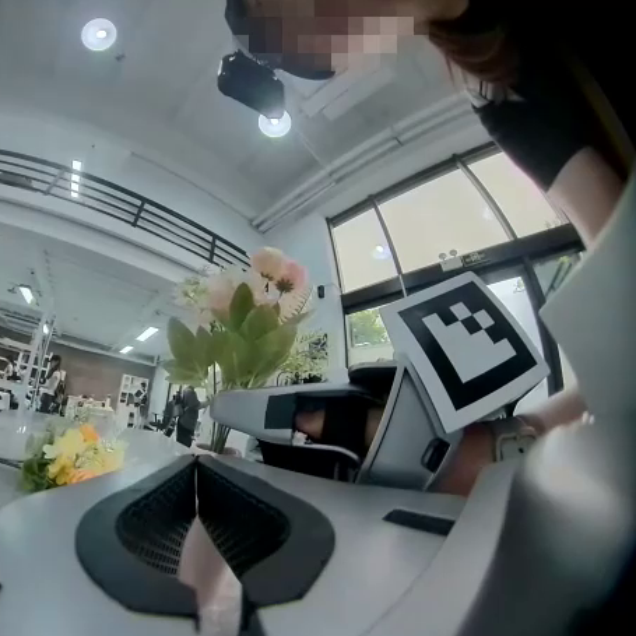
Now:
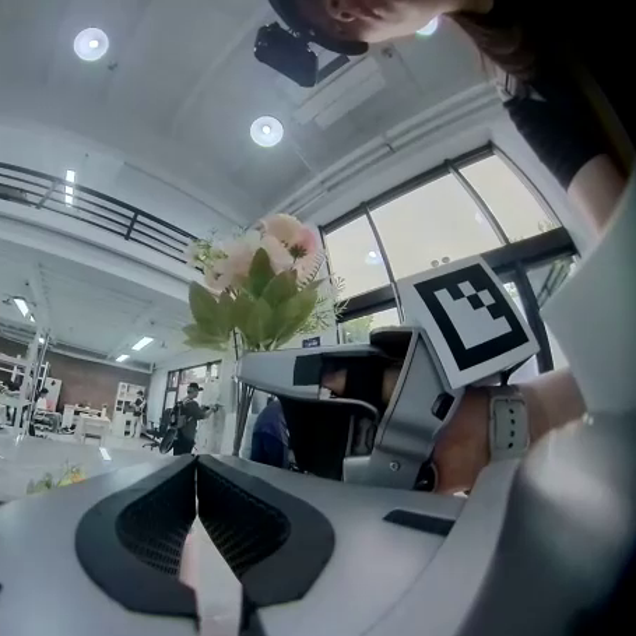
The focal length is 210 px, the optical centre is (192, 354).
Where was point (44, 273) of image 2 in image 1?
[49, 261]
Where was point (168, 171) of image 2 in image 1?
[175, 161]
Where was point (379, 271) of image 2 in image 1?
[386, 265]
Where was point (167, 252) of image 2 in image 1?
[174, 241]
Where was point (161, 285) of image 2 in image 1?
[168, 273]
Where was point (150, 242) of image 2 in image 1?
[157, 230]
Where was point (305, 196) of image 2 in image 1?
[313, 187]
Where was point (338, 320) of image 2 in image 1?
[346, 312]
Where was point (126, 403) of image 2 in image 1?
[130, 395]
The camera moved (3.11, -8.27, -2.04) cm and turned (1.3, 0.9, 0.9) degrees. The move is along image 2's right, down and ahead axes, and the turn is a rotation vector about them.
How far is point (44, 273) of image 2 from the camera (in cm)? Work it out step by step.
Match in image 1: (49, 261)
Lens distortion: too large to triangulate
Depth ≈ 261.3 cm
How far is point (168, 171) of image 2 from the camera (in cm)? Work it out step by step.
Match in image 1: (175, 161)
Lens distortion: too large to triangulate
Depth ≈ 312.4 cm
